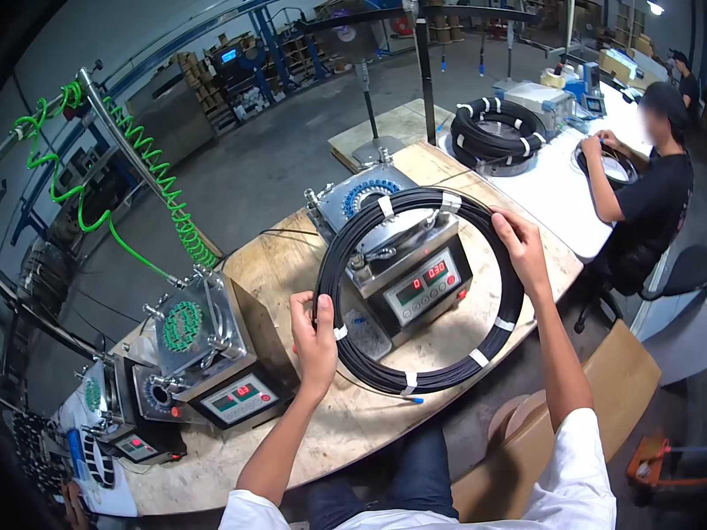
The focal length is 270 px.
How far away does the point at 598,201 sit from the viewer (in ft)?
1.916

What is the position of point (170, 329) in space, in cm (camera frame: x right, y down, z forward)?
(-36.5, 13.3, 44.0)

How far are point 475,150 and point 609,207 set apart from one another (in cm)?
50.0

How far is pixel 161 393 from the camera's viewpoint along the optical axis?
0.595m

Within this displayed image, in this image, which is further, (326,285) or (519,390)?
(519,390)

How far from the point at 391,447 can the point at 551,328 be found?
0.951 metres

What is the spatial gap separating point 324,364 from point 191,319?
283 millimetres

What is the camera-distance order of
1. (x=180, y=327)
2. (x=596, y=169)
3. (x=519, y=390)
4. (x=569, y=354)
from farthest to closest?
1. (x=519, y=390)
2. (x=596, y=169)
3. (x=180, y=327)
4. (x=569, y=354)

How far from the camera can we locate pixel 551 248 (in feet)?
1.969

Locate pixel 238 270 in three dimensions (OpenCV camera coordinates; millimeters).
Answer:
(-385, 24, 853)

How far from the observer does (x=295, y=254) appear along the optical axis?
81.6 centimetres

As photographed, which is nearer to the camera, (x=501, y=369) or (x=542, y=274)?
(x=542, y=274)

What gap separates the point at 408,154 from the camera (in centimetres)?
90.7

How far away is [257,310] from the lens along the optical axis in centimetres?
74.2

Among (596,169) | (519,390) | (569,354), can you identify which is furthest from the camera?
(519,390)

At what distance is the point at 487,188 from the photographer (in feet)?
2.488

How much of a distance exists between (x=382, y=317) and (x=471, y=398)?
945 millimetres

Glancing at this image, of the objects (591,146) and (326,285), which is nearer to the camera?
(326,285)

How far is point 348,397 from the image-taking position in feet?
1.879

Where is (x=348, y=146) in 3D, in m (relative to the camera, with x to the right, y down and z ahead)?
(-0.051, -0.990, 2.119)

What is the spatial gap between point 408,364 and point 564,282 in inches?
17.97

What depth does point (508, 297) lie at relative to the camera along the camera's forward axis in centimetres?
36.9

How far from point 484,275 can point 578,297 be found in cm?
96.5
